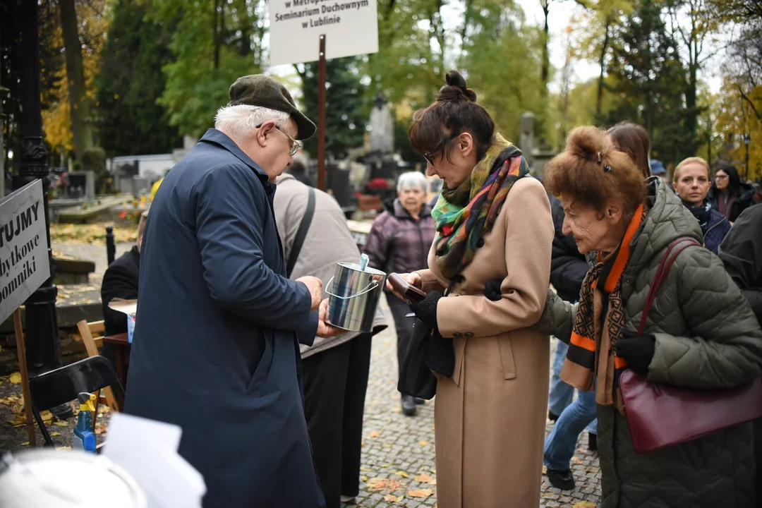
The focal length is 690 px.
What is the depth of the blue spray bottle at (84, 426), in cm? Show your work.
Endpoints: (87, 392), (84, 450)
Actual size ≈ 26.7 cm
Size in pixels = √((87 − 84)² + (450 − 392)²) = 58 px
Distance from the camera = focal length × actual size / size in pixels = 690 × 26.7 / 58 = 317.6 cm
